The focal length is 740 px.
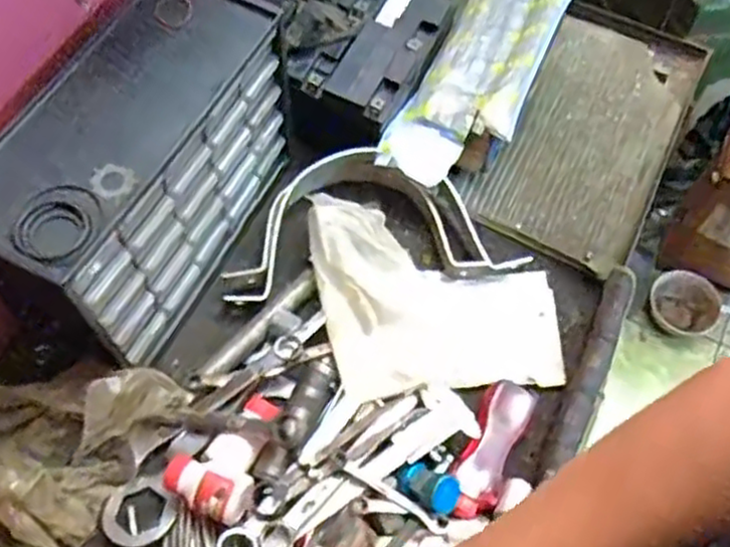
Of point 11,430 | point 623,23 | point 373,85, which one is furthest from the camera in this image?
point 623,23

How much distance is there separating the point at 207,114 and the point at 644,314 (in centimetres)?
119.8

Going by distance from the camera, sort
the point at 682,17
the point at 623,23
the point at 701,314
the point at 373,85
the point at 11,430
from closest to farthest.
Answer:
the point at 11,430 < the point at 373,85 < the point at 623,23 < the point at 682,17 < the point at 701,314

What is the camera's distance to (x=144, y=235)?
591 millimetres

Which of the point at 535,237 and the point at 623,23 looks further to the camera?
the point at 623,23

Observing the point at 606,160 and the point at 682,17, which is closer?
the point at 606,160

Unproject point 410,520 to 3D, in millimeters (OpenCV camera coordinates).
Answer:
(38, 204, 610)

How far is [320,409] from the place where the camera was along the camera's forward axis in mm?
643

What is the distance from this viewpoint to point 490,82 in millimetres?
780

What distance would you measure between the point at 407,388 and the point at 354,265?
12.4 cm

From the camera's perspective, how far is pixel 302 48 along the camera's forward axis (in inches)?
29.17

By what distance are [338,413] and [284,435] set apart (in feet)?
0.177

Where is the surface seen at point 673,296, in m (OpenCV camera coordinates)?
(0.647, 0.048, 1.552)

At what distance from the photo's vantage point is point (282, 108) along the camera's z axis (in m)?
0.733

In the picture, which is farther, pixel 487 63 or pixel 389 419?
pixel 487 63

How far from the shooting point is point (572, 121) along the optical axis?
0.847 metres

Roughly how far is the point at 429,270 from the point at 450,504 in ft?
0.770

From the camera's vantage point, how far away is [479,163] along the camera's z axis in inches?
31.30

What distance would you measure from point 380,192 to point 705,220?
2.978 feet

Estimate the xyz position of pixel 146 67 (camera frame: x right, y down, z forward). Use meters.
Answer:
(-0.180, -0.169, 0.608)

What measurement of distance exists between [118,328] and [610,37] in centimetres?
68.3

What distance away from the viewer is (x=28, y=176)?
0.545m

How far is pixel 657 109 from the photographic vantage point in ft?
2.840
